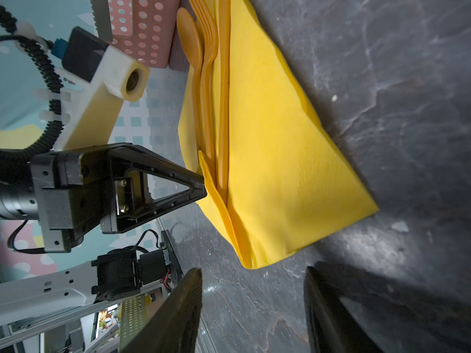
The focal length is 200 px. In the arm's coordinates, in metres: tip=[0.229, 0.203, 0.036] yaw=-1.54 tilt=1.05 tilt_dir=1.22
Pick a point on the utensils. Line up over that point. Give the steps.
Utensils: at (210, 91)
Going straight down, the gripper lands at: (289, 264)
Offset right in the picture ≈ -0.096 m
Offset up in the picture ≈ 0.101 m
Picture right, in the arm's axes = (cos(yaw), sin(yaw)) = (cos(-1.54), sin(-1.54)) = (0.031, -1.000)
Picture up, in the arm's axes = (-sin(yaw), cos(yaw)) = (1.000, 0.031)
Move = offset right * picture right + offset up * picture up = -0.096 * (0.031, -1.000) + 0.101 * (1.000, 0.031) = (0.098, 0.099) m
Target = tip + move = (0.229, 0.203) + (0.098, 0.099) = (0.327, 0.302) m
Length of the move = sqrt(0.098^2 + 0.099^2) = 0.139 m
Already lined up (within 0.02 m)? 0.139 >= 0.02, so no
